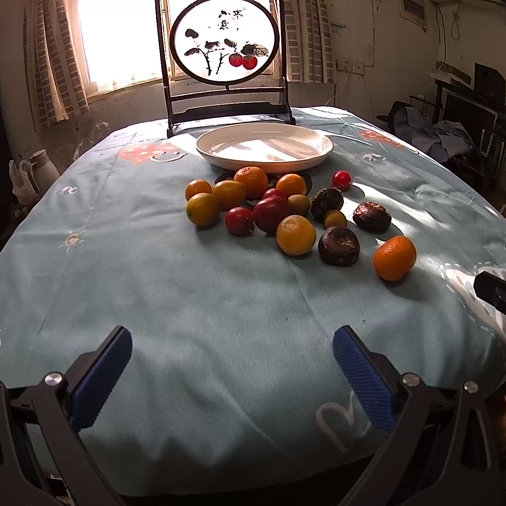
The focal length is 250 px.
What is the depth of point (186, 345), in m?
0.170
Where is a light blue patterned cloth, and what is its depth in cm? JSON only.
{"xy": [232, 393], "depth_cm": 13.6}
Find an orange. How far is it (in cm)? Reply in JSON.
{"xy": [394, 258], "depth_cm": 18.5}
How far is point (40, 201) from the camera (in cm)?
38.3
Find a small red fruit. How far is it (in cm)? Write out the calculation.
Position in the image: (239, 223)
Endpoints: (236, 207), (242, 236)
Size in pixels = sqrt((242 - 236)^2 + (236 - 207)^2) = 30 px
Physical size: about 3.1 cm
Depth = focal length * physical size / size in pixels = 250 * 3.1 / 30 = 25.8 cm
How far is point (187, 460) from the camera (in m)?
0.107
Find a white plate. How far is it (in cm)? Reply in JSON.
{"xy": [279, 148], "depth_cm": 45.6}
